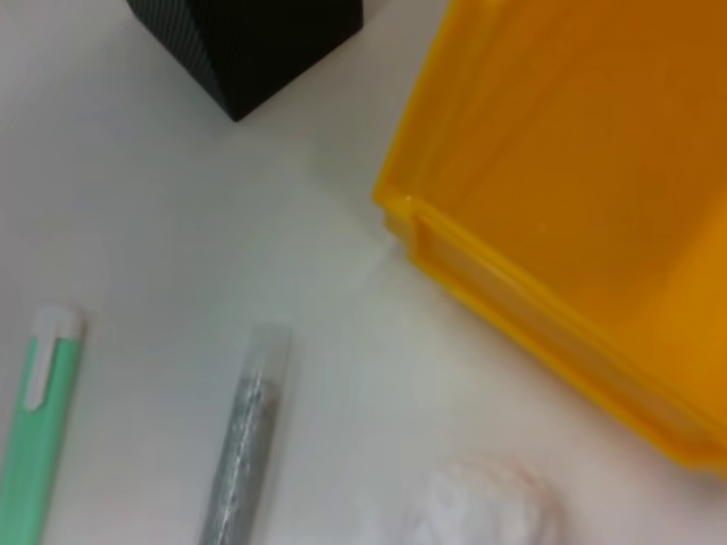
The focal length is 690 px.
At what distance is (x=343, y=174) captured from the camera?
273mm

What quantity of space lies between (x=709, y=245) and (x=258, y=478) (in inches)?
7.22

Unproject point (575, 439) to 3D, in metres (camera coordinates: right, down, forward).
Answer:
(0.071, 0.058, 0.240)

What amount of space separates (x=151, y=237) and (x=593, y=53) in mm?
189

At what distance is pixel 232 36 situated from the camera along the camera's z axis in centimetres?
24.0

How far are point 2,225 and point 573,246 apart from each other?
216 millimetres

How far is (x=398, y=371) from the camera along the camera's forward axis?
0.25 metres

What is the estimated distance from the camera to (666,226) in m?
0.26

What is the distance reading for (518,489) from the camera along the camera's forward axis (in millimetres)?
223

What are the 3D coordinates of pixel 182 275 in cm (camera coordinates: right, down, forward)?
(-7.1, 0.0, 25.9)

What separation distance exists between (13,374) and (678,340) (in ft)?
0.78

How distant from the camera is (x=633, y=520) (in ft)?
0.76

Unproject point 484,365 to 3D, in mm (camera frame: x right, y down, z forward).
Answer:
(41, 33, 248)

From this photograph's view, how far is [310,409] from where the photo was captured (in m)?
0.24

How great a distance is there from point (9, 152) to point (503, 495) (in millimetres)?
227

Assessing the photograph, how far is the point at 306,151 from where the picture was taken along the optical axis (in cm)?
27.6

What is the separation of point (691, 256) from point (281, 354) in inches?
6.11

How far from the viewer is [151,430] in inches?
9.47
